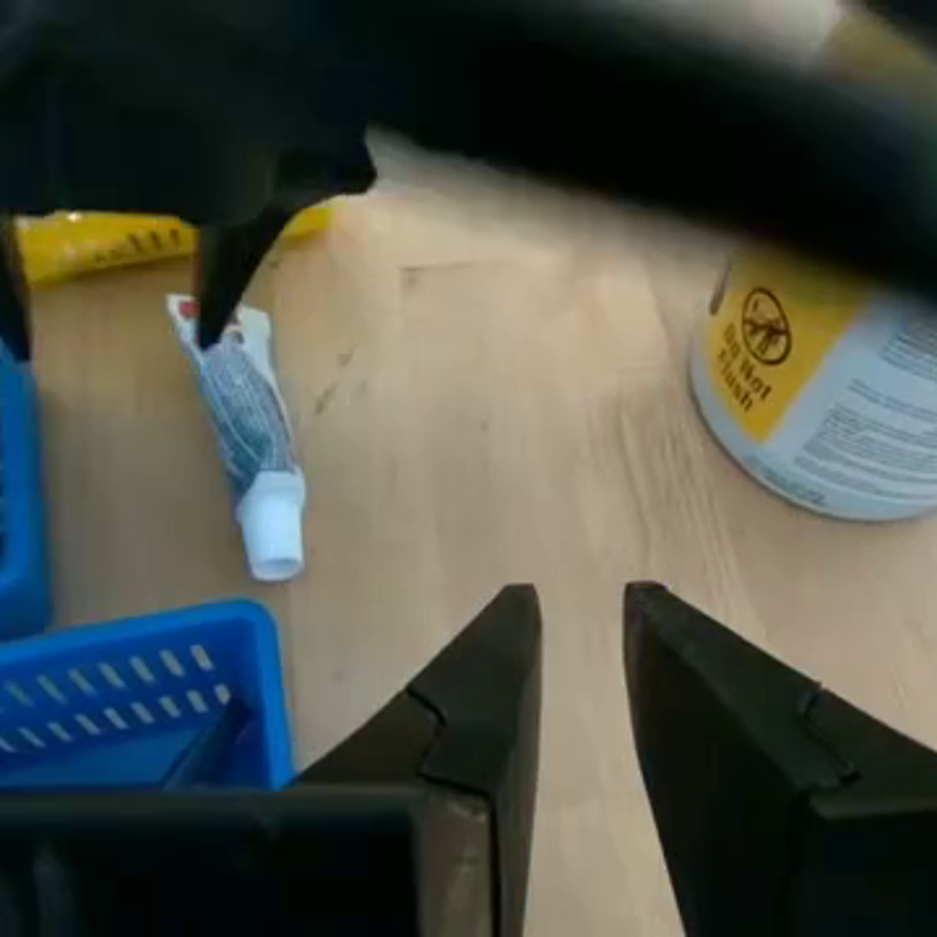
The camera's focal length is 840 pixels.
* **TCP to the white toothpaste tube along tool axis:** 17.1 cm
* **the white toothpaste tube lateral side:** left
